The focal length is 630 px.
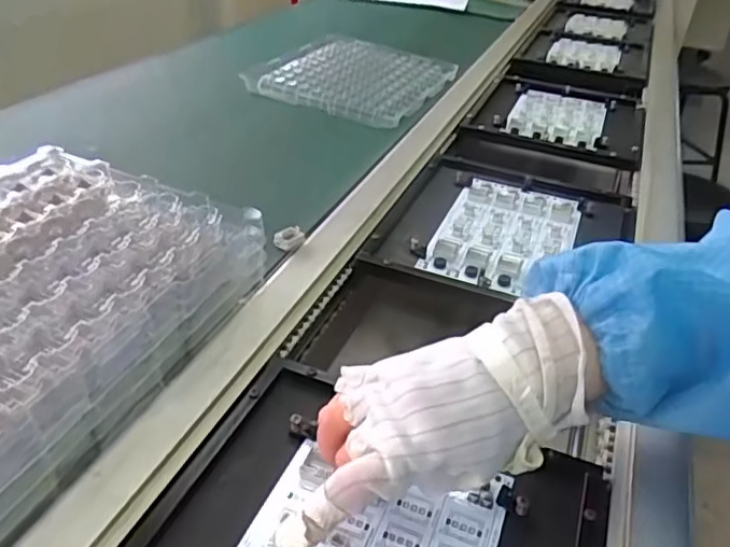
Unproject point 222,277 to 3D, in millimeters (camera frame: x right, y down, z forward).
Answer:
(-103, 3, 456)

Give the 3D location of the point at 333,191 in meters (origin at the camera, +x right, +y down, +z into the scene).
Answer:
(-0.050, -0.129, 0.991)

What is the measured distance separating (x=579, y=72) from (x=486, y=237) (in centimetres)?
61.6

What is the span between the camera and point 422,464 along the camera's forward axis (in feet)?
1.001

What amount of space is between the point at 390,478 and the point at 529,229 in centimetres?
39.7

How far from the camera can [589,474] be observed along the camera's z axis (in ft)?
1.272

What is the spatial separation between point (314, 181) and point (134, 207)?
52.2 centimetres

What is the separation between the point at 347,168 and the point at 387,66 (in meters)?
0.197

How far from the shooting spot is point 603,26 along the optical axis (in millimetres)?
1445

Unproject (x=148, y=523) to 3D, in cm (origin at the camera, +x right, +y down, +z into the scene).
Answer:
(-11.8, 13.6, 34.5)

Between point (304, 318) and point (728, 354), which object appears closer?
point (728, 354)

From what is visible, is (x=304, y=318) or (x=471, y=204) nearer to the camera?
(x=304, y=318)

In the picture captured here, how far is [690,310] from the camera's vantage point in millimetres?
304

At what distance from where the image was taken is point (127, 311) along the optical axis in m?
0.407

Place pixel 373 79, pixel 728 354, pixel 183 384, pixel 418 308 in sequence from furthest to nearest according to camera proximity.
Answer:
pixel 373 79 → pixel 418 308 → pixel 183 384 → pixel 728 354

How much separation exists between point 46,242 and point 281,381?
0.621 feet

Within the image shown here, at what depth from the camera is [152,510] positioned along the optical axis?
35.1 cm

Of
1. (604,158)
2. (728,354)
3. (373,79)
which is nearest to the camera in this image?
(728,354)

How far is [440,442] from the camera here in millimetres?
307

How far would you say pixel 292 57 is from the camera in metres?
0.974

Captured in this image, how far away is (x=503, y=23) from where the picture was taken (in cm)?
146.4

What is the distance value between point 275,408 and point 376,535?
112 millimetres
